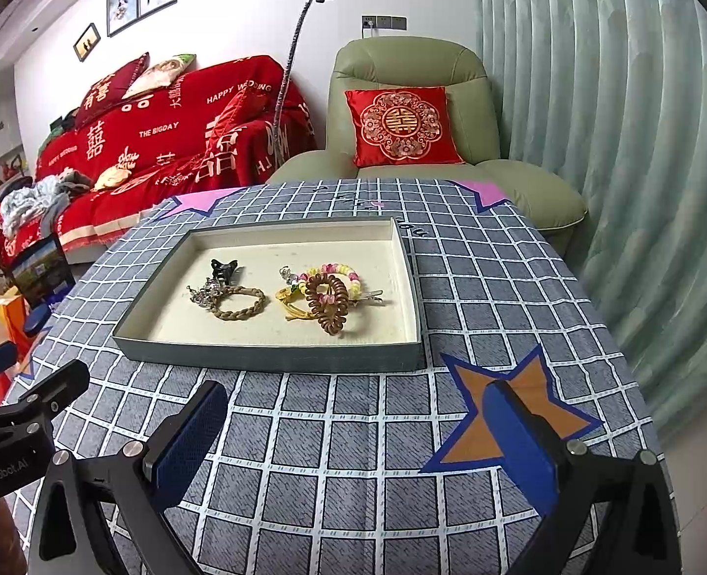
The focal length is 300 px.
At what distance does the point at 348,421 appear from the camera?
0.671 feet

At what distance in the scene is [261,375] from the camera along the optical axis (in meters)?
0.238

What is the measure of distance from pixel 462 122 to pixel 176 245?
118.7cm

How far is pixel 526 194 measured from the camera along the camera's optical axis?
0.747 meters

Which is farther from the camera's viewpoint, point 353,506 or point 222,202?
point 222,202

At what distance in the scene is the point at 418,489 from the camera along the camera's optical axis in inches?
6.36

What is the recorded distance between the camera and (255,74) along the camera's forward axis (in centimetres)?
127.7

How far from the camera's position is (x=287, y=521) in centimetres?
14.6

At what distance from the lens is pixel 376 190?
0.541m

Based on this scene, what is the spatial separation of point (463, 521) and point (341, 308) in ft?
0.645

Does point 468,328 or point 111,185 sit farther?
point 111,185

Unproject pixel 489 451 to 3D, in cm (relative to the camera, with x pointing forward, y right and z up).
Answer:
(17.7, 9.7, -11.5)

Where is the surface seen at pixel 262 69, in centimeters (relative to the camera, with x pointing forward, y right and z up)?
(128.2, -49.0, 118.7)

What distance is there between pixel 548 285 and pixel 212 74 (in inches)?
72.22

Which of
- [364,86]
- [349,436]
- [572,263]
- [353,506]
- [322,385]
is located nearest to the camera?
[353,506]

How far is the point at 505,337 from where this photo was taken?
10.26 inches

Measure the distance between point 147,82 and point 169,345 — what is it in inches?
76.43
